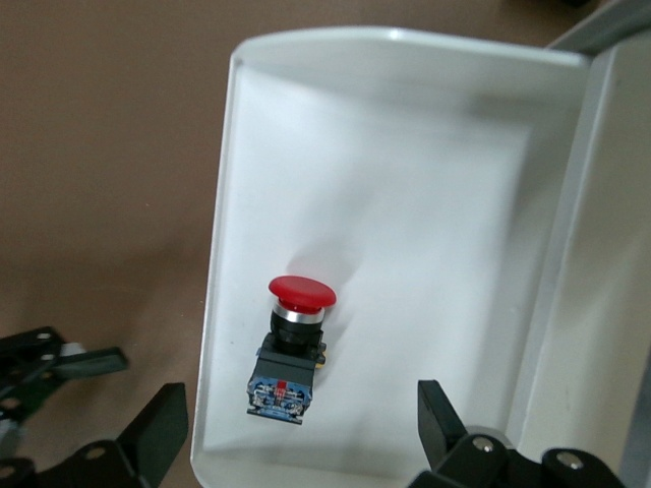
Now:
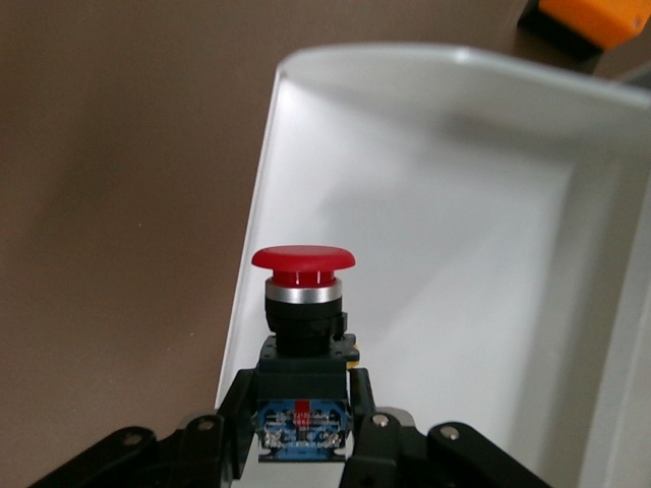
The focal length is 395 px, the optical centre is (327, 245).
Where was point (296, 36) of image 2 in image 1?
[277, 10]
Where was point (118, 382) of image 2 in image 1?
[142, 345]
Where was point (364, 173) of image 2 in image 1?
[321, 147]
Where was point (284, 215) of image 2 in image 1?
[250, 191]
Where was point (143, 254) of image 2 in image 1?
[153, 231]
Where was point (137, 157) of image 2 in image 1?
[140, 142]
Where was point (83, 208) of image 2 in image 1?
[98, 193]
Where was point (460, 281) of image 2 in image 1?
[419, 244]
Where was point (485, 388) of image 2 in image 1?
[449, 343]
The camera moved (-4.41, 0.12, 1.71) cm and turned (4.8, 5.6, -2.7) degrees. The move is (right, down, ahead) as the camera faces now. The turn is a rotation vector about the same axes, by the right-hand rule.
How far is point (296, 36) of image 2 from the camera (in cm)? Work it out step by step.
Match in image 1: (277, 10)
Lens distortion: small
Corrected for the turn = (277, 10) rotated by (-4.8, -5.6, 2.7) degrees = (250, 47)
Parallax in x = 250 - 296 = -46 px
Pixels from centre = 250 - 327 = -77 px
Depth = (focal length · move right - pixels from centre · move ahead) / parallax = (395 · (-4.41) - (-77) · 1.71) / (-46) = (-1741.95 - (-131.67)) / (-46) = -1610.28 / (-46) = 35.0 cm
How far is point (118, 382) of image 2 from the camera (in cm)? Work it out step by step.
Match in image 1: (142, 345)
Lens distortion: small
Corrected for the turn = (142, 345) rotated by (-4.8, -5.6, 2.7) degrees = (81, 377)
Parallax in x = 81 - 118 = -37 px
Pixels from centre = 81 - 327 = -246 px
Depth = (focal length · move right - pixels from centre · move ahead) / parallax = (395 · (-4.41) - (-246) · 1.71) / (-37) = (-1741.95 - (-420.66)) / (-37) = -1321.29 / (-37) = 35.7 cm
